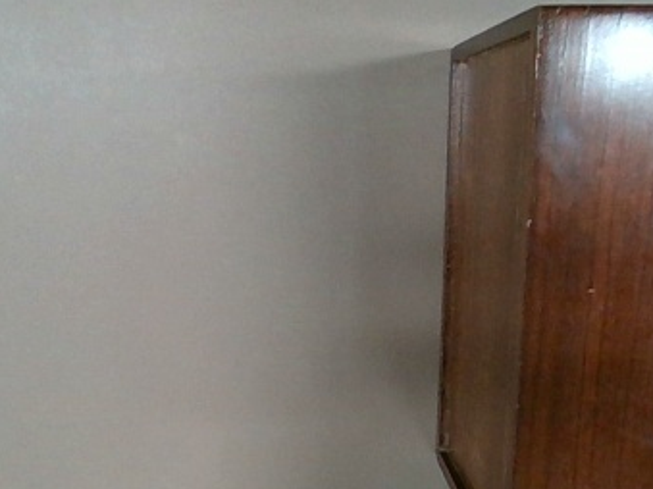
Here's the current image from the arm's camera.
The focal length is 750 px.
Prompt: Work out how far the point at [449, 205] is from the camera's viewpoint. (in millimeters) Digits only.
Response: 615

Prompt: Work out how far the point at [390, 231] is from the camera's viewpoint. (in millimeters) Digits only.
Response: 621

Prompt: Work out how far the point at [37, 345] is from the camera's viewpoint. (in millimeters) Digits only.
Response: 619

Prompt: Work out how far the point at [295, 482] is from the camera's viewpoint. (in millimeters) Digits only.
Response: 649

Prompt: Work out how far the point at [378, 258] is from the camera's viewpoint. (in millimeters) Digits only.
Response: 624

